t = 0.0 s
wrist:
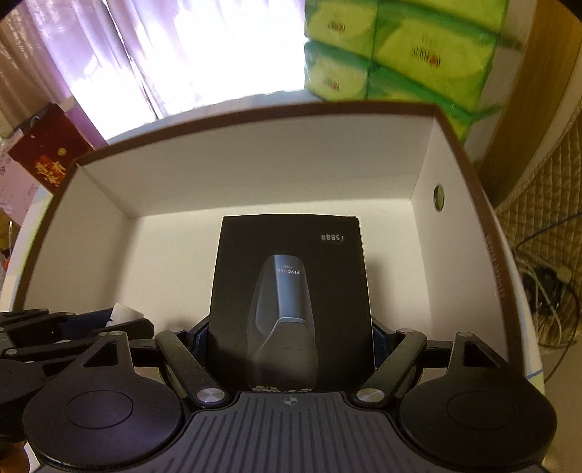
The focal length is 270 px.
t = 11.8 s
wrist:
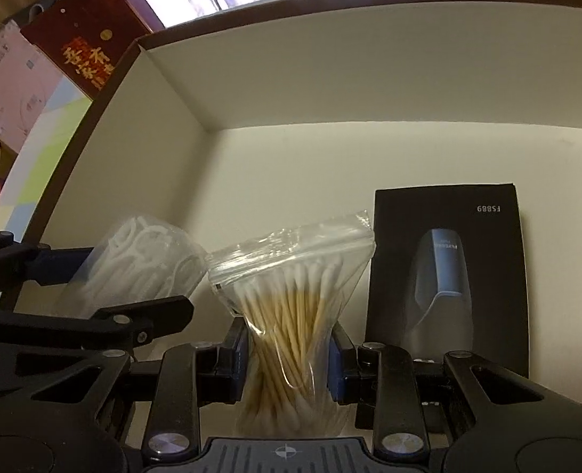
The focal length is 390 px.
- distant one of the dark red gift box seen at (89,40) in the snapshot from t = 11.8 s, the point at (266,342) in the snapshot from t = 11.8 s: dark red gift box seen at (89,40) in the snapshot from t = 11.8 s
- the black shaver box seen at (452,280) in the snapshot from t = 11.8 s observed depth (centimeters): 17.7
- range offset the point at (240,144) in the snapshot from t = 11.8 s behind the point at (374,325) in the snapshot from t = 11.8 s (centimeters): 14.7
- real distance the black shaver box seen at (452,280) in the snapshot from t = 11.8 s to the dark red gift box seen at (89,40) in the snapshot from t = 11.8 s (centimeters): 37.0
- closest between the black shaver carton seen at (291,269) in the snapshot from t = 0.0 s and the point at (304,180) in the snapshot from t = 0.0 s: black shaver carton seen at (291,269) in the snapshot from t = 0.0 s
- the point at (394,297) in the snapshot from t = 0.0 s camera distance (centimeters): 21.6
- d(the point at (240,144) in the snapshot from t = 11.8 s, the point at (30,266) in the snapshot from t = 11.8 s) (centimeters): 20.5
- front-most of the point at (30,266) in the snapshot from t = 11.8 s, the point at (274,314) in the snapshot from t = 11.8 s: point at (274,314) in the snapshot from t = 11.8 s
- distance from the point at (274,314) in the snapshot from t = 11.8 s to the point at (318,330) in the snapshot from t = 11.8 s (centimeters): 1.6
